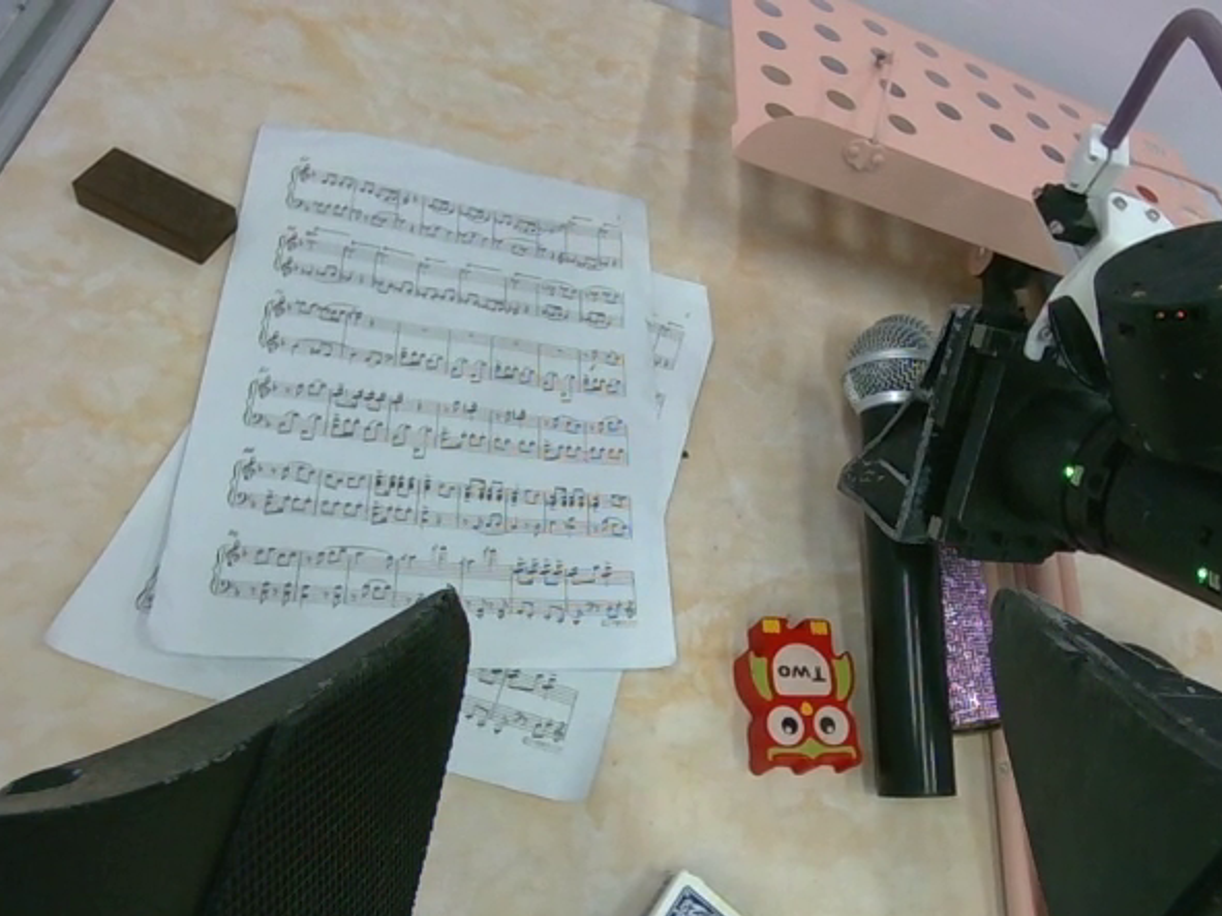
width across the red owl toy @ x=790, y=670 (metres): 0.052
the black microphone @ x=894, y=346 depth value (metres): 0.506
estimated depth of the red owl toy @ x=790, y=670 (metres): 0.410
